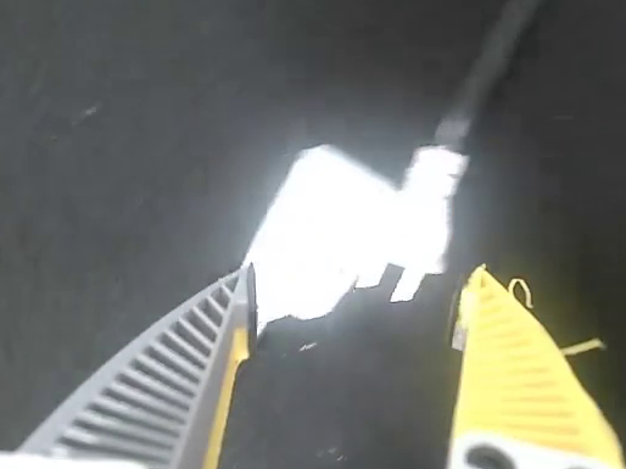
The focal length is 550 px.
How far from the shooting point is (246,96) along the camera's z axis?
0.178m

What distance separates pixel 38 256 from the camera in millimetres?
192

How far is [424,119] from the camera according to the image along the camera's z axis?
7.02 inches

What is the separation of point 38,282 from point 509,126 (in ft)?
0.550

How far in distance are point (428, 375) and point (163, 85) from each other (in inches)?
5.28

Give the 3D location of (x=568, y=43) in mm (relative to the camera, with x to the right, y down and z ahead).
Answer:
(80, -60, 171)

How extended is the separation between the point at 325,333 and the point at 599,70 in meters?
0.124

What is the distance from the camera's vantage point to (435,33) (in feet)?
0.565

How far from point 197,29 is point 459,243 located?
0.111 m

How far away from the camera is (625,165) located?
179 mm

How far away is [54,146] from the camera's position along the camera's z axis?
183 mm

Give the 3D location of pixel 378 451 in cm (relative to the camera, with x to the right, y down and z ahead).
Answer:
(2.4, 7.9, 20.7)

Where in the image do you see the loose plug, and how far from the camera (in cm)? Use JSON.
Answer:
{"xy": [344, 233], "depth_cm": 18.7}

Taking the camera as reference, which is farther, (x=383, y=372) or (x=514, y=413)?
(x=383, y=372)

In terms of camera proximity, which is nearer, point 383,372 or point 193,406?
point 193,406

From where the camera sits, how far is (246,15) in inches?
6.80

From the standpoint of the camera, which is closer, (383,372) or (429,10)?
(429,10)

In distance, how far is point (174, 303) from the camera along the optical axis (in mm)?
195
